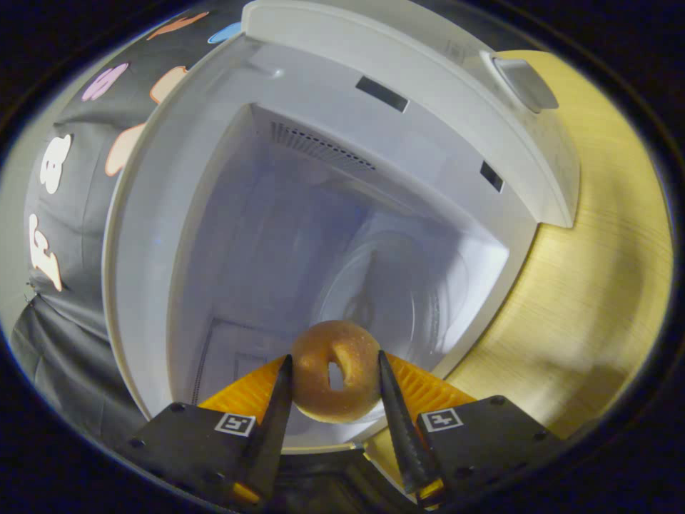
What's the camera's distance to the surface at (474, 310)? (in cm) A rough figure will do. 14 cm
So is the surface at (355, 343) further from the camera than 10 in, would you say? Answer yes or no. no
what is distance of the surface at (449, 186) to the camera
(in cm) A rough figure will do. 10 cm
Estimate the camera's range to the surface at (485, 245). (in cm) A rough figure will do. 15 cm
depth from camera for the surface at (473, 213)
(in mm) 110 mm
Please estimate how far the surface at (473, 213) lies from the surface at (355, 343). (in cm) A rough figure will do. 11 cm
